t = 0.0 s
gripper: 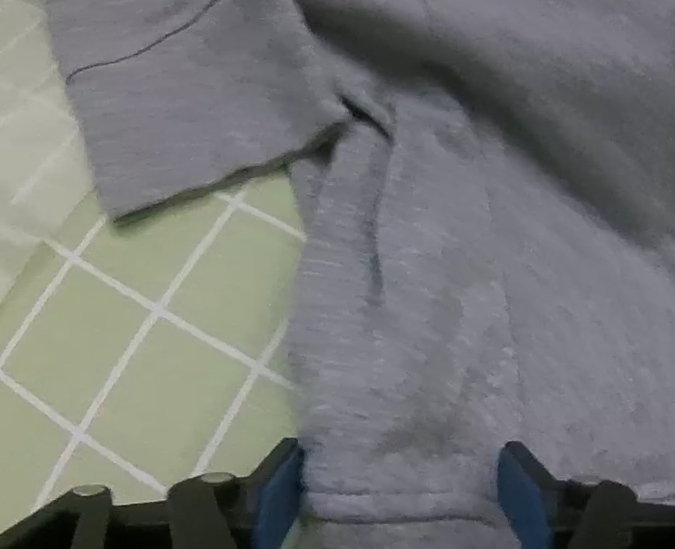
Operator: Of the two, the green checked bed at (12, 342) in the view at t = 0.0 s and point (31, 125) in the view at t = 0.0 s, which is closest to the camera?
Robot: The green checked bed at (12, 342) in the view at t = 0.0 s.
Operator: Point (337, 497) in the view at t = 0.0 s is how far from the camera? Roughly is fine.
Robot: 6 inches.
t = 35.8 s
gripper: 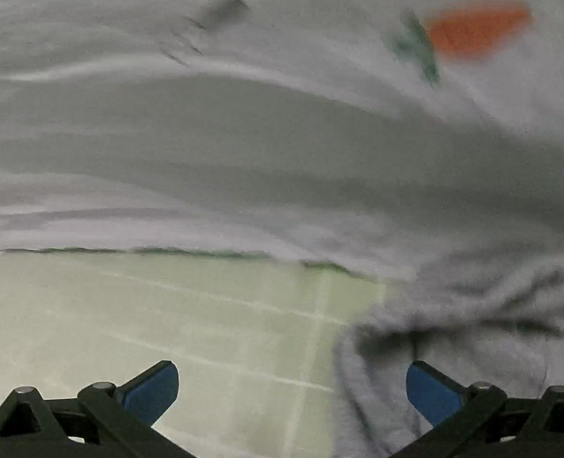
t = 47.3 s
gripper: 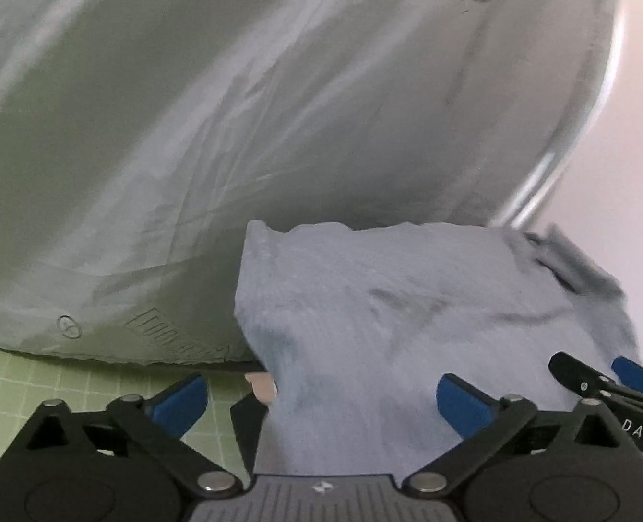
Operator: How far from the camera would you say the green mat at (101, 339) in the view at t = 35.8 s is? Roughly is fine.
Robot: 8 inches.
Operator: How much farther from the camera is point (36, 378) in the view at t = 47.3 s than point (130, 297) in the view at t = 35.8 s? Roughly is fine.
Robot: 3 inches.
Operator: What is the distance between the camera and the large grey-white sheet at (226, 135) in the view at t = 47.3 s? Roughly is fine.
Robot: 10 inches.
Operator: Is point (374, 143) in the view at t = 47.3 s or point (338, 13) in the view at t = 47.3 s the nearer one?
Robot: Point (338, 13) in the view at t = 47.3 s.
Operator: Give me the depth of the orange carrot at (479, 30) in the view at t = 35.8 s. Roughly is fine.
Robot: 5 inches.
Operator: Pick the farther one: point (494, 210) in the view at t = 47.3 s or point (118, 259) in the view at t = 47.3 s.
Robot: Point (494, 210) in the view at t = 47.3 s.
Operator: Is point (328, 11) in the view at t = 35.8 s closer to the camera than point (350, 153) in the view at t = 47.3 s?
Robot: Yes.
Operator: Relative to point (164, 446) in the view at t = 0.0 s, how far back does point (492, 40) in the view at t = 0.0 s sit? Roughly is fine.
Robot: 1 inch.
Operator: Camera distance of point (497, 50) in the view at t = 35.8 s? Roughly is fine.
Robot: 5 inches.
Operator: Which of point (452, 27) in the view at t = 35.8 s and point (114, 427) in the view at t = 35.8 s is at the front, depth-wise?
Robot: Point (114, 427) in the view at t = 35.8 s.
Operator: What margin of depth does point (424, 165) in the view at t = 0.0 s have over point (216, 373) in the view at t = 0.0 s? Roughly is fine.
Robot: 1 inch.
